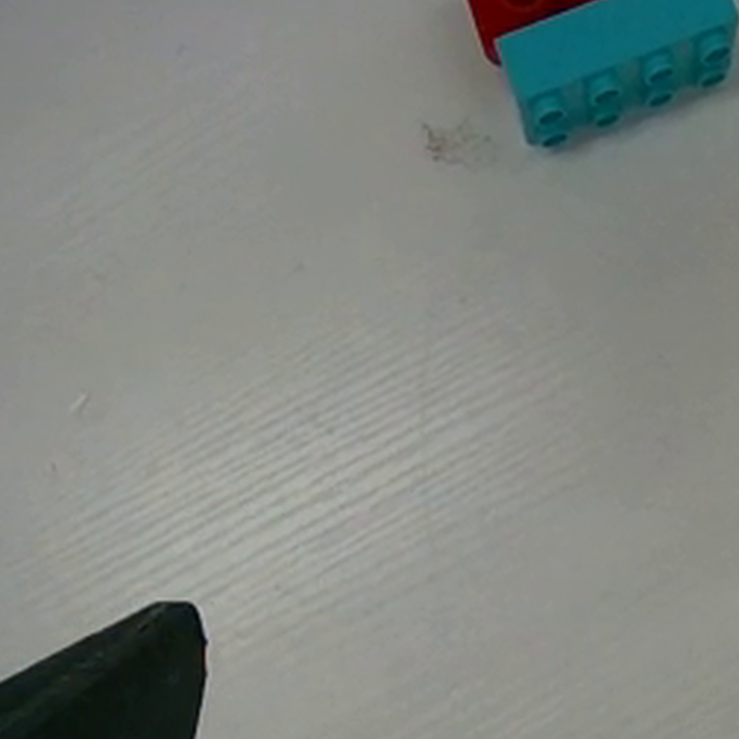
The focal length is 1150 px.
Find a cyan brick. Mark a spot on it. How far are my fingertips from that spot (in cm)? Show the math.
Where the fingertips would meet: at (494, 632), depth ≈ 14.9 cm
Cyan brick: at (617, 57), depth ≈ 30.3 cm
Forward = object depth - fingertip depth = 30.3 - 14.9 = 15.4 cm
Right of the fingertips ≈ 2.7 cm
Down from the fingertips ≈ -13.5 cm
Distance = √(forward² + right² + down²) = √(15.4² + 2.7² + (-13.5)²) = 20.7 cm
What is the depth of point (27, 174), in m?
0.346
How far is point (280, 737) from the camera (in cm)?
32.6
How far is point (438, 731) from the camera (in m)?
0.323
